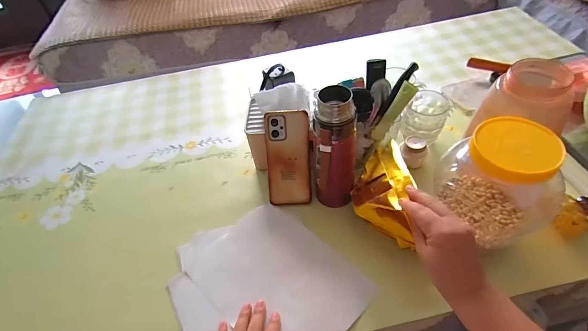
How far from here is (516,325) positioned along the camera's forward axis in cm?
33.7

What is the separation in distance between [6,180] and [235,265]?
1.849 feet

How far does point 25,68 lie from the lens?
7.253 ft

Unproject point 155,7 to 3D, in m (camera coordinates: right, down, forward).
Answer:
(-0.577, -0.656, 1.413)

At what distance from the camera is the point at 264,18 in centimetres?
132.6

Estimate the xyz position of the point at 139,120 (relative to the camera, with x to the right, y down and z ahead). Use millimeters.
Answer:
(-380, -109, 820)

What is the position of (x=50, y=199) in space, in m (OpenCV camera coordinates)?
(-0.488, 0.070, 0.663)

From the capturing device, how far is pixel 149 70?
1.324 meters

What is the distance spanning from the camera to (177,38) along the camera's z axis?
1291 millimetres

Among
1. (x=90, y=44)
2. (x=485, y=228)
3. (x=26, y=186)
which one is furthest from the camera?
(x=90, y=44)

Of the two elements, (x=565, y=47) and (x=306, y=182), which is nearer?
(x=306, y=182)

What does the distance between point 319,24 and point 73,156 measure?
1030 millimetres

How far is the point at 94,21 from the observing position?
1.374m

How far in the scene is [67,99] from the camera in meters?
0.927

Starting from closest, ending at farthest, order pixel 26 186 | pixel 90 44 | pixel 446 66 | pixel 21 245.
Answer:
pixel 21 245 → pixel 26 186 → pixel 446 66 → pixel 90 44

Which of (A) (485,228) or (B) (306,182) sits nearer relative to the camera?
(A) (485,228)

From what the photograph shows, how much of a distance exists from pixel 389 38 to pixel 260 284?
773 millimetres

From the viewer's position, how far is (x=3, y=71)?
221.8 cm

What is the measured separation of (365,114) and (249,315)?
1.262 ft

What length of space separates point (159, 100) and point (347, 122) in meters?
0.595

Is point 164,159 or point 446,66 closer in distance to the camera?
point 164,159

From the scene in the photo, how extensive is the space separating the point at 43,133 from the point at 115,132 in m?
0.179

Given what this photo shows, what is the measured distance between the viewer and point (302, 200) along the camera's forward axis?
0.590 meters
